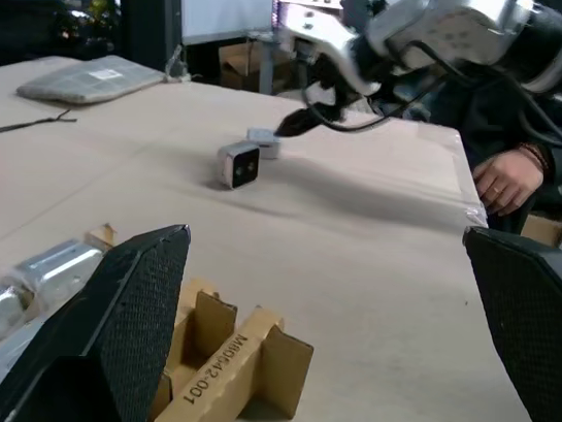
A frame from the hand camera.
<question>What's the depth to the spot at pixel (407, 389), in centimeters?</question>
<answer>~22.9 cm</answer>
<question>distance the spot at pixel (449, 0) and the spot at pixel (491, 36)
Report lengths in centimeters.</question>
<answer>~4.3 cm</answer>
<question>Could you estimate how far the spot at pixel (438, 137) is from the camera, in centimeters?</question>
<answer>~62.1 cm</answer>
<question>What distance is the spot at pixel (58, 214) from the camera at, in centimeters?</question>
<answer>~35.7 cm</answer>
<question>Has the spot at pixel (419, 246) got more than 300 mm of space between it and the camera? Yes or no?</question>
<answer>yes</answer>
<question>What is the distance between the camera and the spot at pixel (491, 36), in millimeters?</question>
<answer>~308 mm</answer>
